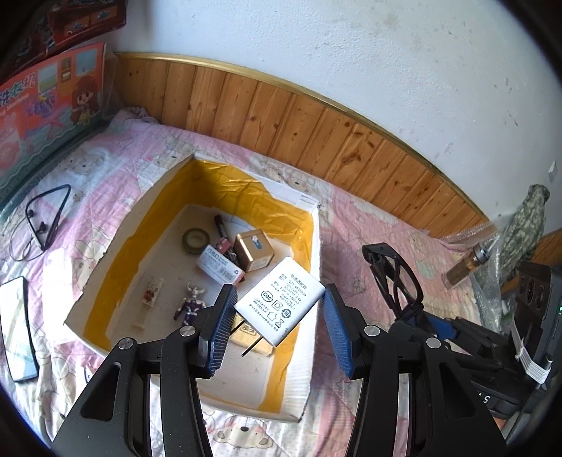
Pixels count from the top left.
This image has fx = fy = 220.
If you measured straight from point x=125, y=198 to point x=281, y=344 with a ruler, what would you get? Tell me briefly.
Roughly 0.379 metres.

How far is point x=125, y=198 from where the picture was taken? Tell me briefly.
Roughly 0.344 metres.

between point x=281, y=344 and point x=442, y=224 which is further from camera
Tell me briefly.
Point x=442, y=224, I'd say.

How far is point x=460, y=206 from me, looking through this camera? Tell me briefly.
Roughly 0.593 metres from the viewpoint.

